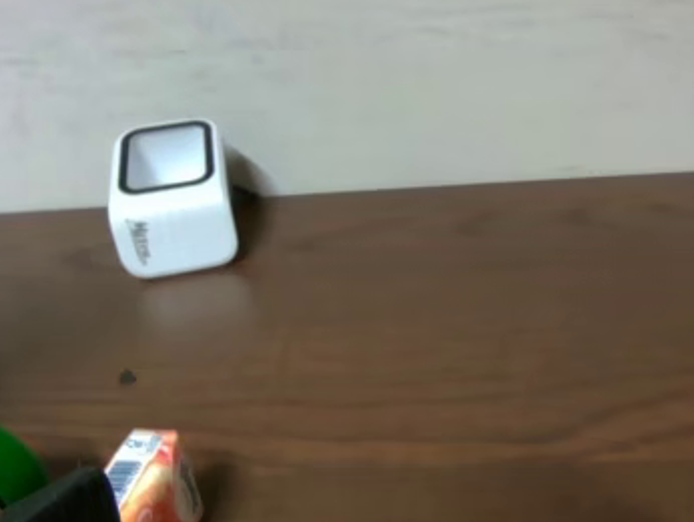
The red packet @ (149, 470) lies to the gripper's left.
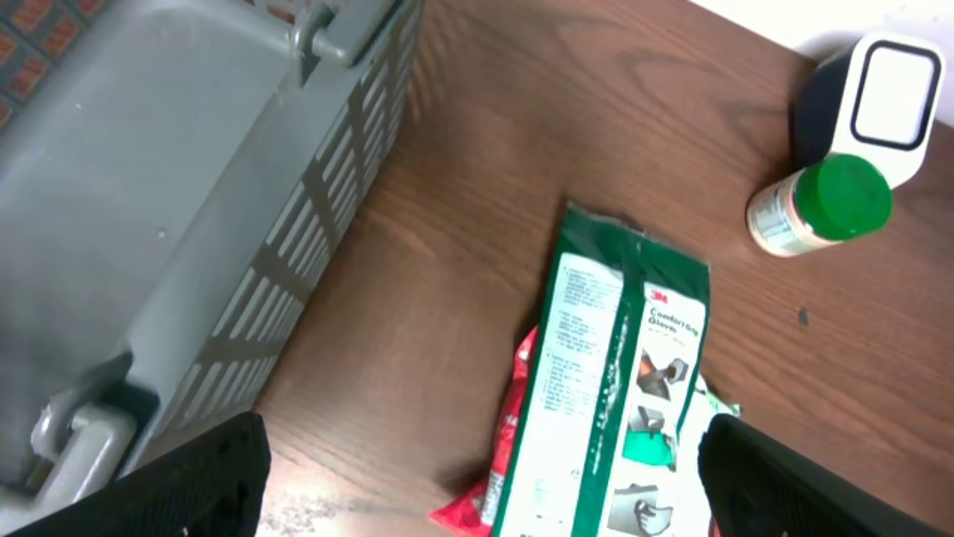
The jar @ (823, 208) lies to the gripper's right.
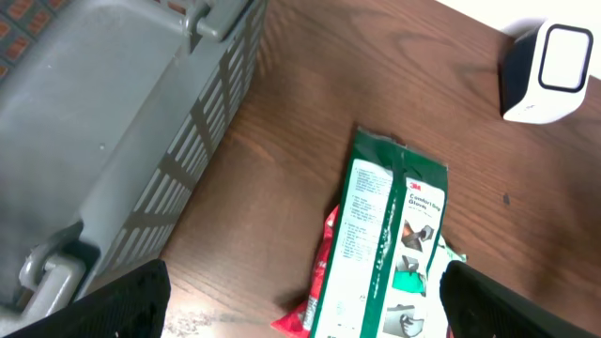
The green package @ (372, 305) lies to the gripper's right.
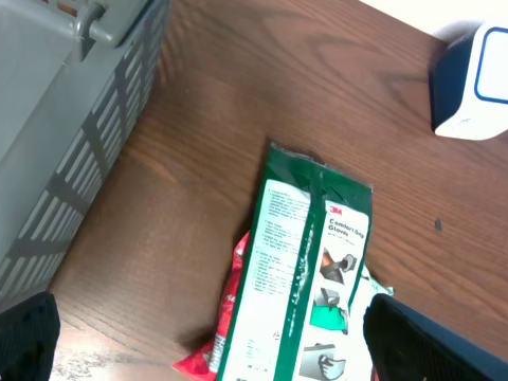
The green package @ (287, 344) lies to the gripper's right.
